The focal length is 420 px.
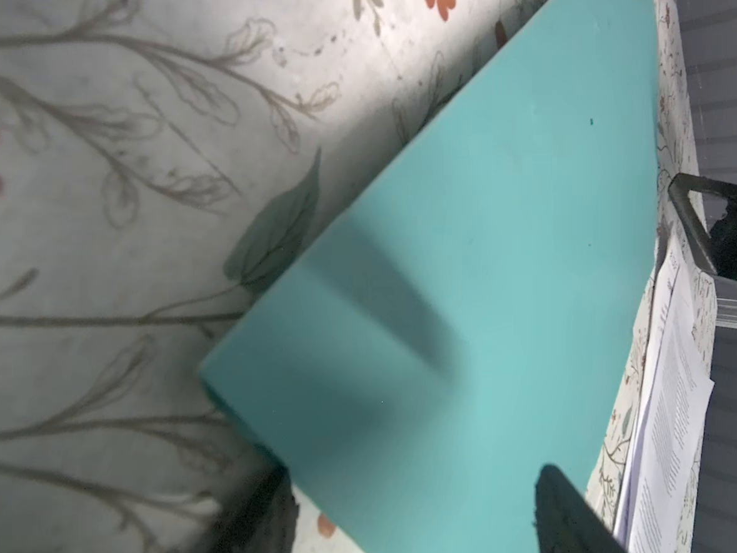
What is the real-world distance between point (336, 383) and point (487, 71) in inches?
3.72

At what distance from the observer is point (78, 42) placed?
6.9 cm

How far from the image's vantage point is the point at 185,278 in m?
0.083

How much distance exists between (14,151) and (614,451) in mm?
351

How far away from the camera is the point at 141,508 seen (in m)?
0.081

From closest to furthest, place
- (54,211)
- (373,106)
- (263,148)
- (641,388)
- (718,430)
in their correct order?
(54,211)
(263,148)
(373,106)
(641,388)
(718,430)

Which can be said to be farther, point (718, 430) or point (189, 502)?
point (718, 430)

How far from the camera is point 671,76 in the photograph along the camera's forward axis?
36.3 centimetres

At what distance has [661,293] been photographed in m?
0.368

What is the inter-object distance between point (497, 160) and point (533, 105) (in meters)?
0.031

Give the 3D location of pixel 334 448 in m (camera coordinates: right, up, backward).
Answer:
(-0.007, -0.035, -0.096)

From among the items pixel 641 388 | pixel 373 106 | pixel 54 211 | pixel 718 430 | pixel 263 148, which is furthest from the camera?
pixel 718 430

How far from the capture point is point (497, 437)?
0.141m

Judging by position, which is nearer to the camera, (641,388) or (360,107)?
(360,107)

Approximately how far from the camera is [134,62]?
7.4 cm

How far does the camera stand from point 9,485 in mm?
69

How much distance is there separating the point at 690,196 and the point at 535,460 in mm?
256

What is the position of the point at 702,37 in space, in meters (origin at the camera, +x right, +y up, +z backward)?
(0.373, 0.249, -0.417)

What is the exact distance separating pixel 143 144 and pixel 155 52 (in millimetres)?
15

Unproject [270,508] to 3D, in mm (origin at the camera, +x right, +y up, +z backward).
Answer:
(-18, -41, -85)

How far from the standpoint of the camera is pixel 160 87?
77 millimetres

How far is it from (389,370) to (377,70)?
73mm

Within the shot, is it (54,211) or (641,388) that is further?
(641,388)
